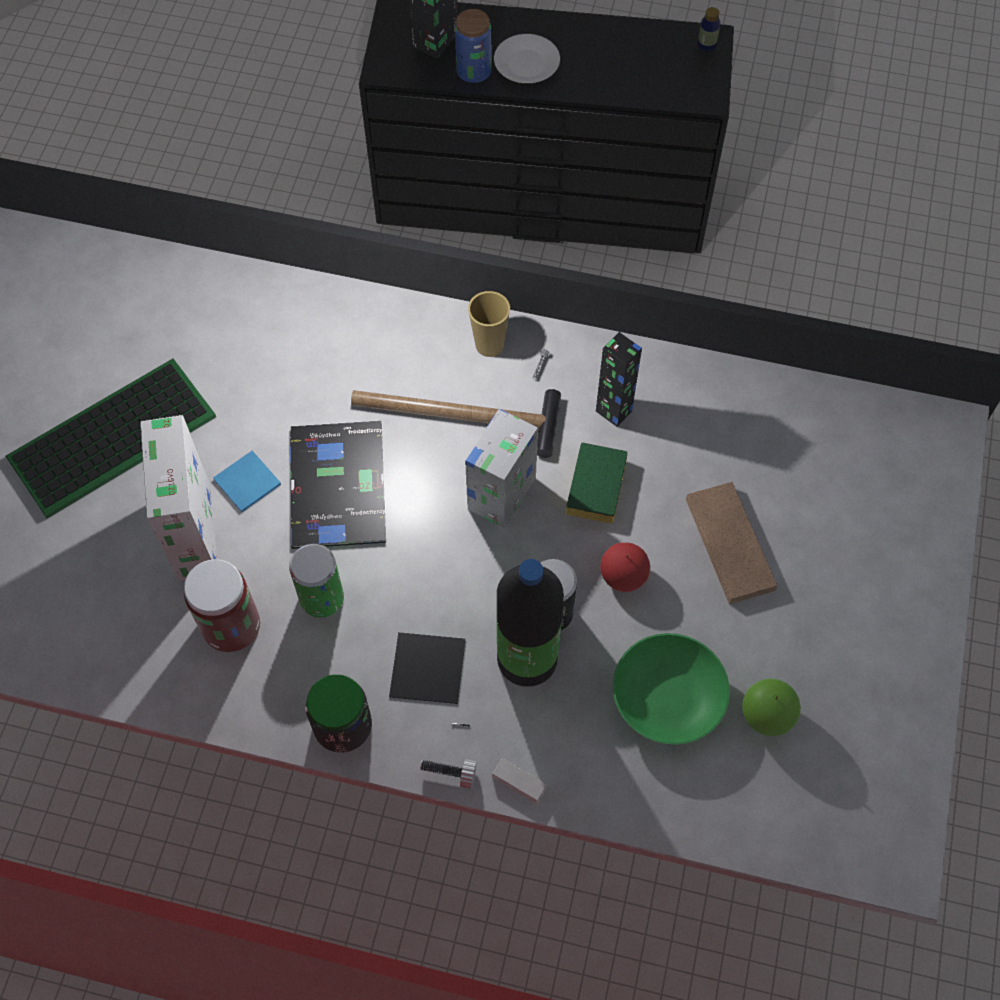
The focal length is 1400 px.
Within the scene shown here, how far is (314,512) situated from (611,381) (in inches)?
19.33

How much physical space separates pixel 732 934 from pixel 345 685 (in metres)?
1.212

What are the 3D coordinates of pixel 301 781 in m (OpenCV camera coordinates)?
(-0.406, 0.575, 2.869)

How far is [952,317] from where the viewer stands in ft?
11.105

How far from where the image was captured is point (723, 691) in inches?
77.80

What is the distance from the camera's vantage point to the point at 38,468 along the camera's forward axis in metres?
2.158

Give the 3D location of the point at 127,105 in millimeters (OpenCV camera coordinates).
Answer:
(-981, -1039, 3696)

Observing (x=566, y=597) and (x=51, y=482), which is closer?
(x=566, y=597)

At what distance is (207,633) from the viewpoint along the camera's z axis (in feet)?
6.491

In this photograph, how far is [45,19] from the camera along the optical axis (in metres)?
3.837

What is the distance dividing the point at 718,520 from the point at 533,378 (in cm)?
37.8

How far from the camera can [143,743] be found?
290.6cm

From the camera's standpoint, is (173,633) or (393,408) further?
(393,408)

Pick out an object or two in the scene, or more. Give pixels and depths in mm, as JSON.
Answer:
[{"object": "bolt", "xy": [453, 771], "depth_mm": 1933}]

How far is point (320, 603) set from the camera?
201.1 cm

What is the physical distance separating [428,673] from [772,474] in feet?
2.024

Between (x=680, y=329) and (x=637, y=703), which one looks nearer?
(x=637, y=703)

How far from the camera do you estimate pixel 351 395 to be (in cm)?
220.6
